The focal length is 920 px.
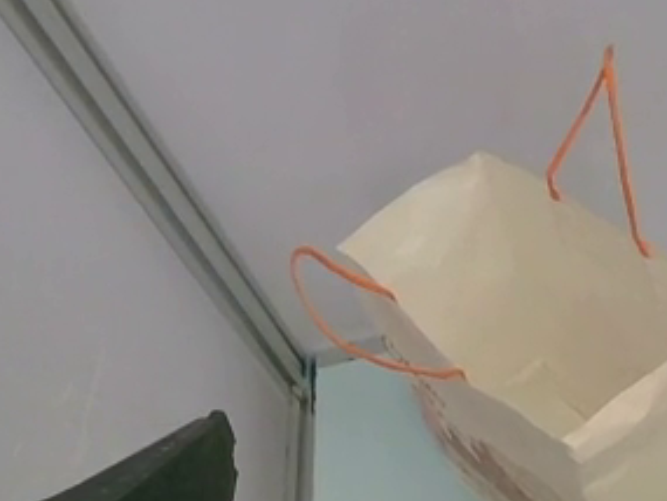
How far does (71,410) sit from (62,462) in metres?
0.04

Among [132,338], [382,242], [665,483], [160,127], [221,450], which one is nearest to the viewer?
[221,450]

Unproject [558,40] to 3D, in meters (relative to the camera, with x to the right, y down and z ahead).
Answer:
(0.162, -0.151, 0.655)

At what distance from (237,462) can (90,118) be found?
11.17 inches

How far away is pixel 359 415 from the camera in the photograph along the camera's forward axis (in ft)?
2.66

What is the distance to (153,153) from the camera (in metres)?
0.72

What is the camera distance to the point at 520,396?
2.284ft

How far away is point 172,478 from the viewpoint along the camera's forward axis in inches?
4.92

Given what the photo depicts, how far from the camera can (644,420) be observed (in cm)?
42.3

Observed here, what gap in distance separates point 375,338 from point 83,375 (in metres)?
0.33

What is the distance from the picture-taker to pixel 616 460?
1.402 ft

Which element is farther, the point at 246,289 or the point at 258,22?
the point at 246,289

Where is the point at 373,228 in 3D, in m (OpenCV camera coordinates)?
(0.026, -0.013, 0.564)

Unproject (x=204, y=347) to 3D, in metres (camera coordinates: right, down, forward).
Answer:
(-0.100, 0.079, 0.762)

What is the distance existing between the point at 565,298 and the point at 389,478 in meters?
0.25

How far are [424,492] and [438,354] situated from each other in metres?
0.30

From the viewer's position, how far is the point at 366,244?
0.56 m

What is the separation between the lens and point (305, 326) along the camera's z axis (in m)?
0.87

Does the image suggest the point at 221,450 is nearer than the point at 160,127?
Yes

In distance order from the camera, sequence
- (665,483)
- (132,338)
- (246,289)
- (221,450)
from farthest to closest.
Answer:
1. (246,289)
2. (132,338)
3. (665,483)
4. (221,450)

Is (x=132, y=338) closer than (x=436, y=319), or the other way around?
(x=436, y=319)

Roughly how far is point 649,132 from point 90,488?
0.66 metres

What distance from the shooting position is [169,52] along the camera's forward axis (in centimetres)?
68.2
